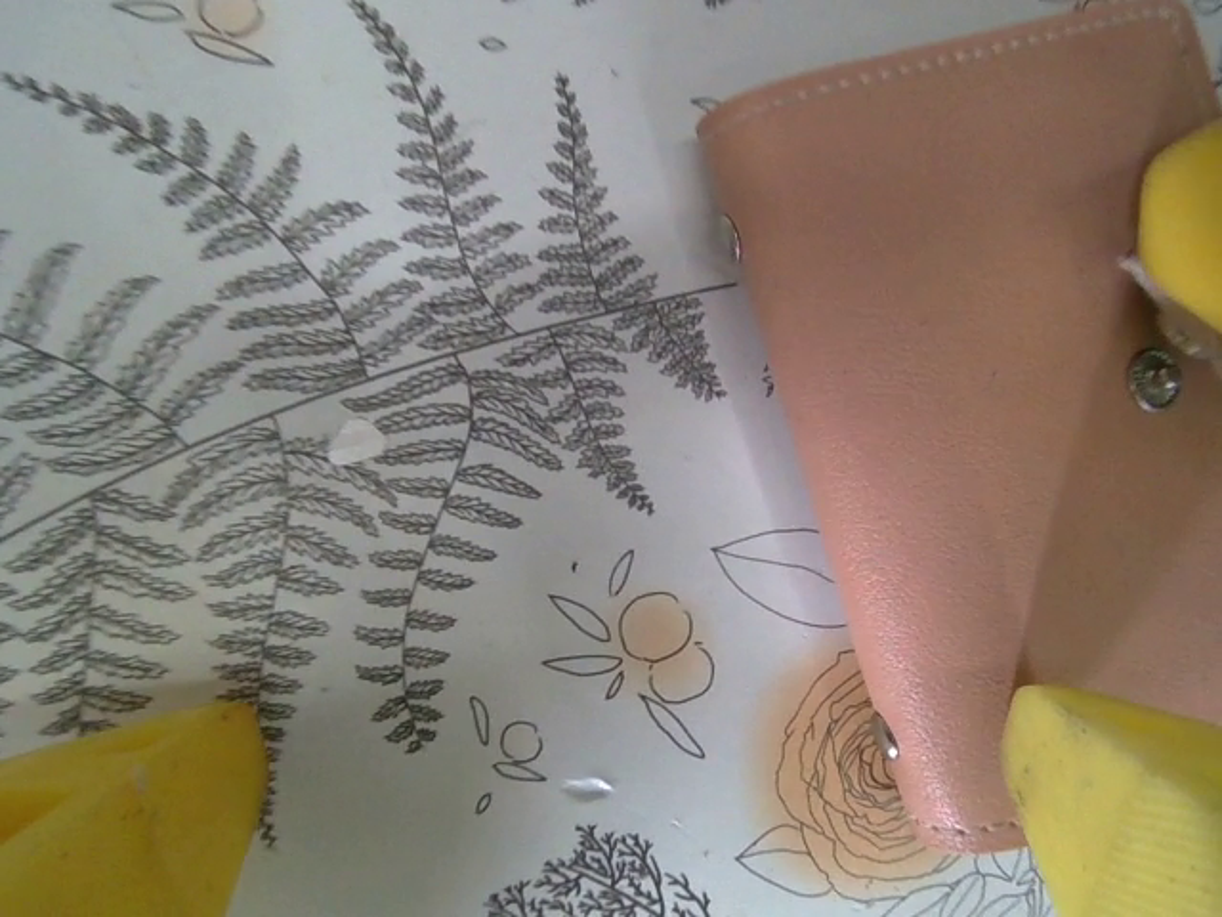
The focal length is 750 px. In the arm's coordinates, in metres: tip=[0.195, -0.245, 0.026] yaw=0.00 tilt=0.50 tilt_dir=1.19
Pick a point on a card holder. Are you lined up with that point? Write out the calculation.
Card holder: pixel (930, 201)
Going straight down, the gripper lands at: (613, 702)
Offset right in the image ≈ 0.037 m
Offset up in the image ≈ 0.065 m
Image right, in the arm's axes = (cos(yaw), sin(yaw)) = (cos(0.00), sin(0.00)) = (1.000, 0.000)
Image up, in the arm's axes = (-sin(yaw), cos(yaw)) = (0.000, 1.000)
Move = offset right × image right + offset up × image up = 0.037 × (1.000, 0.000) + 0.065 × (0.000, 1.000) = (0.037, 0.065) m
Target = tip + move = (0.195, -0.245) + (0.037, 0.065) = (0.232, -0.180) m
Distance to move = √(0.037² + 0.065²) = 0.075 m
Lined up (within 0.02 m)? 0.075 ≥ 0.02, so no
